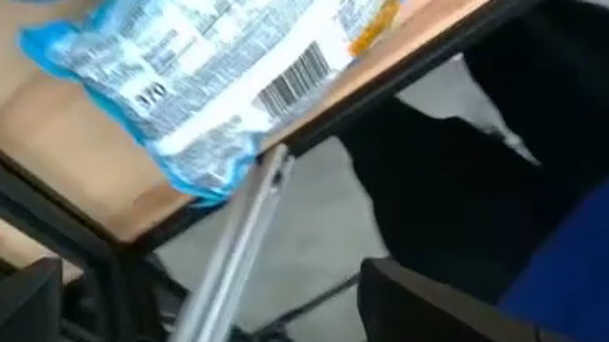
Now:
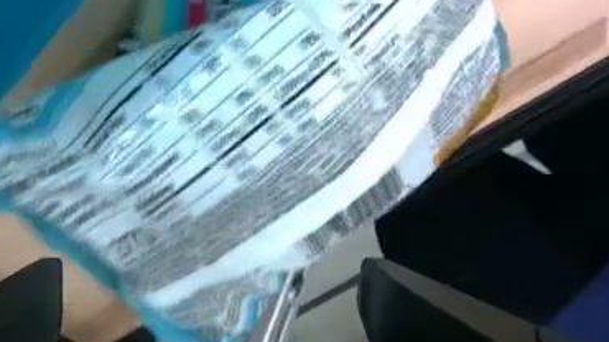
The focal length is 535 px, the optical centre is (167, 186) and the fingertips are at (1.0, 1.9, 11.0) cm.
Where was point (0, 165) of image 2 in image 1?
[72, 44]
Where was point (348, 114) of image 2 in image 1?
[277, 5]
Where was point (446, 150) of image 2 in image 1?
[358, 44]
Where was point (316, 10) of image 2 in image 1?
out of view
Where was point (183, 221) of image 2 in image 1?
[182, 78]
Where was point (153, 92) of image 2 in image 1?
out of view
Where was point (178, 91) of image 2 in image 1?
out of view
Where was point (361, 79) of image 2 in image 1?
out of view
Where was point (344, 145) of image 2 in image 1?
[277, 25]
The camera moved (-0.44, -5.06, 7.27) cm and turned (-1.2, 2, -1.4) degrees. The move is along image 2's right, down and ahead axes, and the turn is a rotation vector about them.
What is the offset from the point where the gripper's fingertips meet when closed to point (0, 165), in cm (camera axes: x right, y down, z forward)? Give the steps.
Match in image 1: (72, 44)
Lens distortion: small
Without the rotation = (72, 44) rotated by (1.2, -2, 1.4) degrees = (56, 28)
Disparity in y = 28 - 165 = -137 px
Pixels from centre = 28 - 186 = -158 px
Depth = (focal length × move down - pixels from centre × move ahead) / disparity = (535 × (-5.06) - (-158) × 7.27) / (-137) = (-2707.1 - (-1148.66)) / (-137) = -1558.44 / (-137) = 11.4 cm
Right of the camera = (x - centre x) × depth / focal length = (0 - 167) × 11.4 / 535 = -3.6 cm
Down from the camera = (y - centre y) × depth / focal length = (165 - 186) × 11.4 / 535 = -0.4 cm
From the fingertips = (right, down, depth) - fingertips = (-3.6, -0.4, 11.4) - (1.0, 1.9, 11.0) = (-4.6, -2.3, 0.4) cm
Between the fingers? no
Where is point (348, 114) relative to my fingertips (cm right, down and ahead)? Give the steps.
Match in image 1: (277, 5)
Lens distortion: small
Without the rotation = (277, 5) rotated by (1.2, -2, 1.4) degrees = (263, -4)
Disparity in y = -4 - 114 = -118 px
Pixels from centre = -4 - 186 = -190 px
Depth = (focal length × move down - pixels from centre × move ahead) / disparity = (535 × (-5.06) - (-190) × 7.27) / (-118) = (-2707.1 - (-1381.3)) / (-118) = -1325.8 / (-118) = 11.2 cm
Right of the camera = (x - centre x) × depth / focal length = (348 - 167) × 11.2 / 535 = 3.8 cm
Down from the camera = (y - centre y) × depth / focal length = (114 - 186) × 11.2 / 535 = -1.5 cm
From the fingertips = (right, down, depth) - fingertips = (3.8, -1.5, 11.2) - (1.0, 1.9, 11.0) = (2.8, -3.4, 0.2) cm
Between the fingers? no
